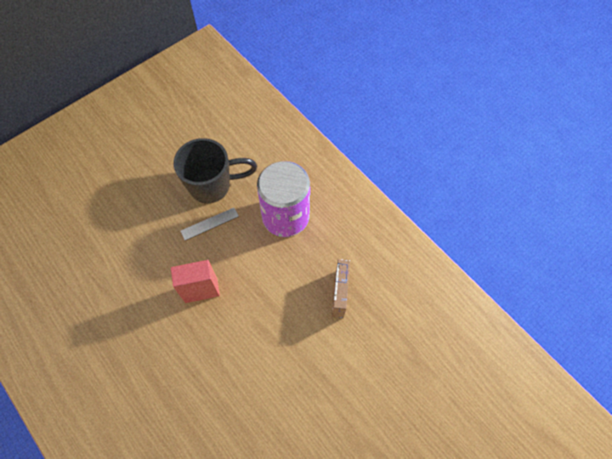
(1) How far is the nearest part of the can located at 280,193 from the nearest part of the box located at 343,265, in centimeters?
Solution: 8.2 cm
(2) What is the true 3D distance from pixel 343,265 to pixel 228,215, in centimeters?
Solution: 20.9 cm
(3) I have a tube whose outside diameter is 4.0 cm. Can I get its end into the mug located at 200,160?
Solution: yes
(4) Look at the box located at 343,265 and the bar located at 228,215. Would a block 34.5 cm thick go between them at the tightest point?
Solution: no
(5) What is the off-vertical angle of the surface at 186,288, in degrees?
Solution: 1 degree
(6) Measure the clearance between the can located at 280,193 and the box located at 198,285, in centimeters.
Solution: 10.8 cm
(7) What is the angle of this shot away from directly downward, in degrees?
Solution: 24 degrees
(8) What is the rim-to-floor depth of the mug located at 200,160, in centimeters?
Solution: 7.3 cm
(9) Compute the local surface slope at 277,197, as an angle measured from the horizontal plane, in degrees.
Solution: 1 degree
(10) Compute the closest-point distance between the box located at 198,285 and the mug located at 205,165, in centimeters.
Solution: 12.0 cm
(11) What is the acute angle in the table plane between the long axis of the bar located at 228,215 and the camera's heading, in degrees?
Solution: 62 degrees
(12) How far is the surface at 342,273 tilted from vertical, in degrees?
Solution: 89 degrees
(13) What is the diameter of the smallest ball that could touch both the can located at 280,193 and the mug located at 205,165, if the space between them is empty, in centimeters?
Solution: 4.1 cm
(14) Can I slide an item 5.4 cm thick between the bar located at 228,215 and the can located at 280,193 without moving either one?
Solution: no
